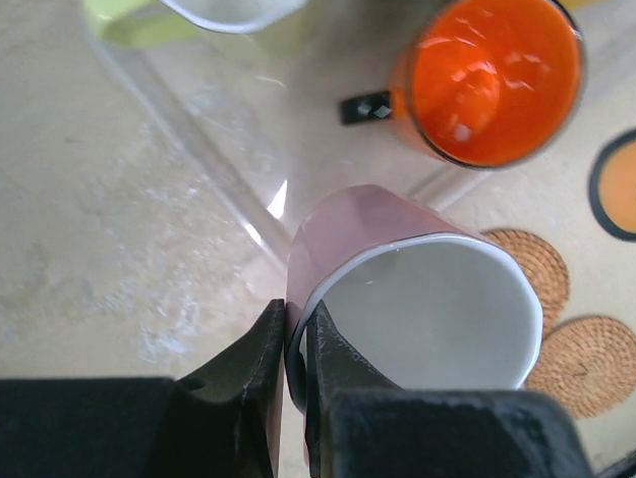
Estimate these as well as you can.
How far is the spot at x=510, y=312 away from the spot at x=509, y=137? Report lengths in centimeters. Around 13.9 centimeters.
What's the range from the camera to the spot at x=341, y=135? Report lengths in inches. Around 11.1 inches.
